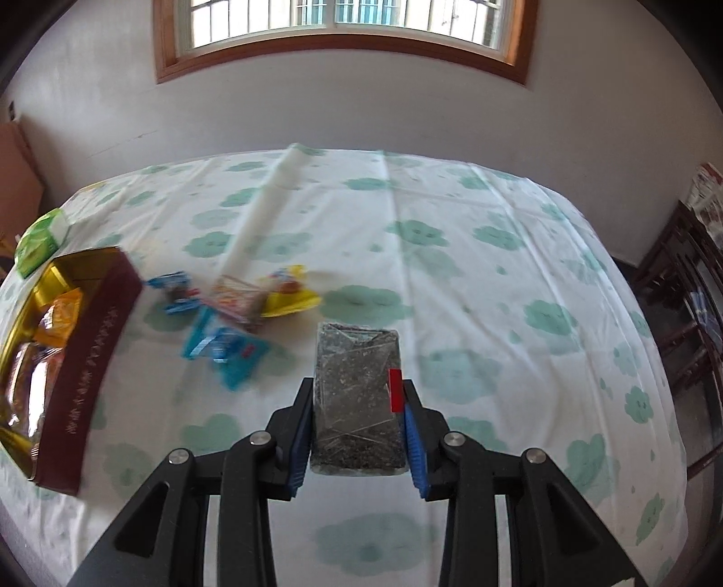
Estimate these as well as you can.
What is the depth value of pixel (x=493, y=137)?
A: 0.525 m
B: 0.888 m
B
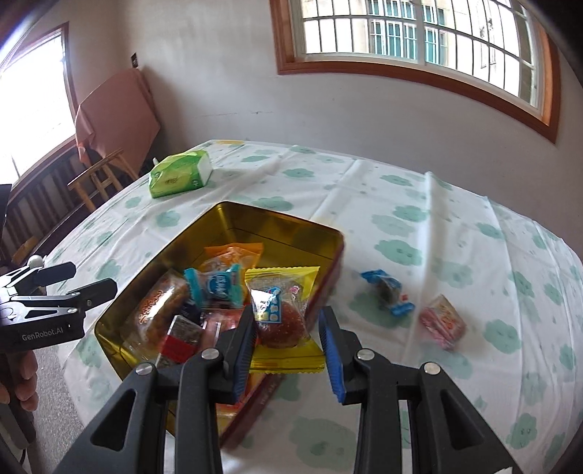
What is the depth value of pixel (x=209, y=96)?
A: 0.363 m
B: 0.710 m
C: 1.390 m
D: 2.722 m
C
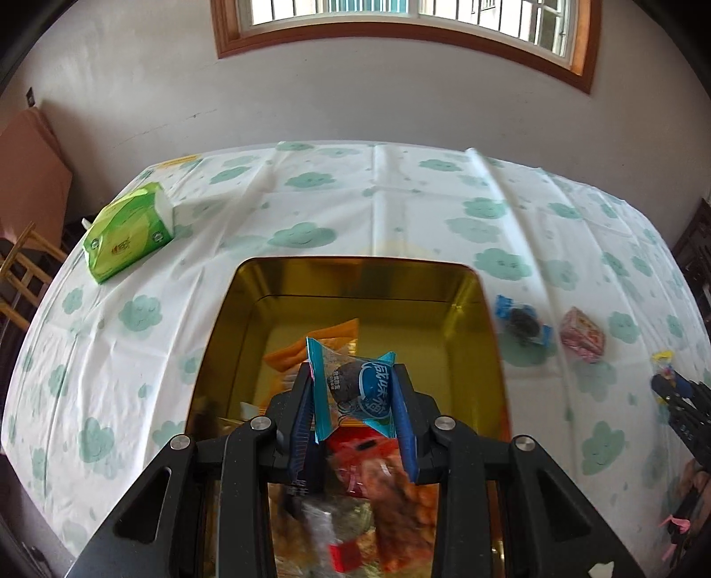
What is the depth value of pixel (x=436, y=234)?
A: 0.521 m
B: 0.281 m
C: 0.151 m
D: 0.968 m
B
